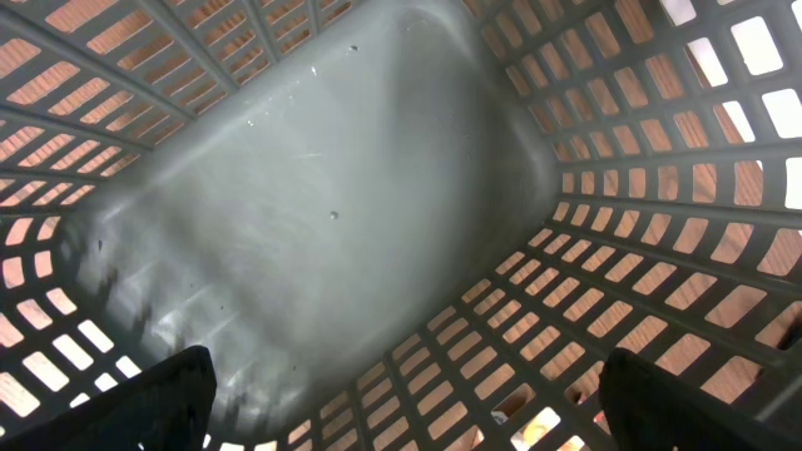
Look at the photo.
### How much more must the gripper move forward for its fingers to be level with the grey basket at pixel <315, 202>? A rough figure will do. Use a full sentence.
In the pointing direction, the distance still to close between the jaws and the grey basket at pixel <315, 202> is 21 centimeters.

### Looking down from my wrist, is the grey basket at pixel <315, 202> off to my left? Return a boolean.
True

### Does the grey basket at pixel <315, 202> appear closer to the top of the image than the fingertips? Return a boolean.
True.

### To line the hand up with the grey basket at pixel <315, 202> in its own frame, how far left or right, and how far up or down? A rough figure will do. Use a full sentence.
To line the gripper up with the grey basket at pixel <315, 202> in its own frame, it should move 7 centimeters left and 4 centimeters down.

